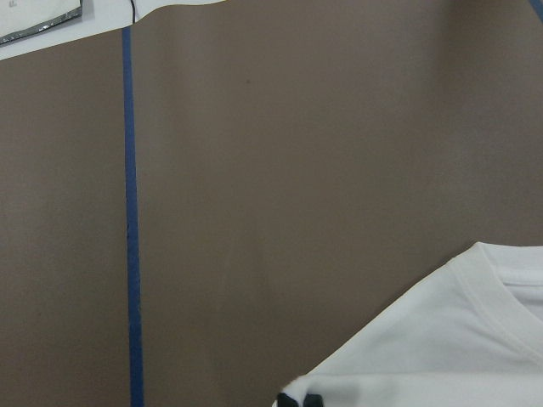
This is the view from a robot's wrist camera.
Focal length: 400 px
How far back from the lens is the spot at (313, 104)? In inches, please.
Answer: 14.0
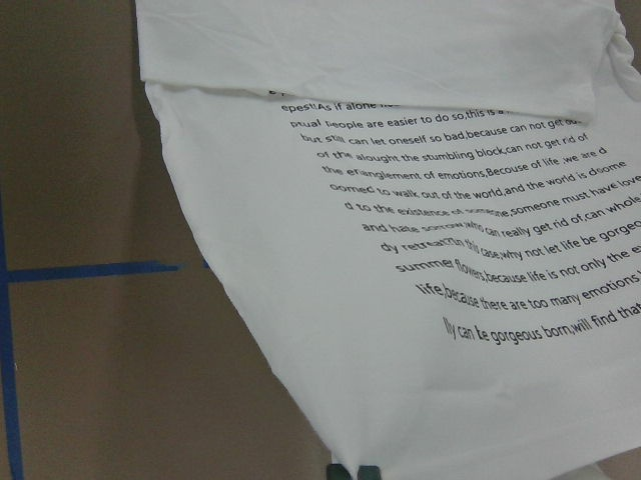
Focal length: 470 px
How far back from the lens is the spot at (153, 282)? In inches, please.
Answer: 14.8
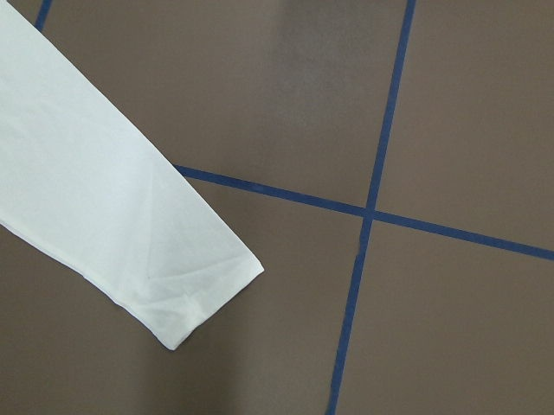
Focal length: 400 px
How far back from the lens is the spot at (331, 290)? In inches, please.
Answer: 16.3
